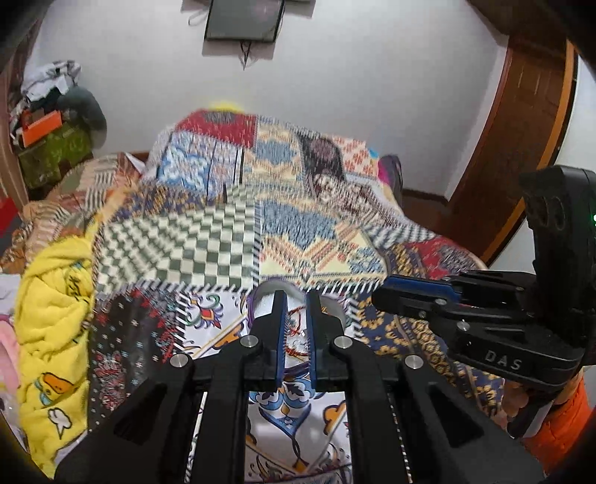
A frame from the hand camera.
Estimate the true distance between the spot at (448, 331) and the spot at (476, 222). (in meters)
2.044 m
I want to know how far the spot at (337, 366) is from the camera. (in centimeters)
6.9 cm
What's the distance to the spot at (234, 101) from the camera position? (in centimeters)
114.2 cm
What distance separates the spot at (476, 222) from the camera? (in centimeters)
151.9 cm
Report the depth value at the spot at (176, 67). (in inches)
35.0 in
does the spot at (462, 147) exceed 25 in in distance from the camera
yes
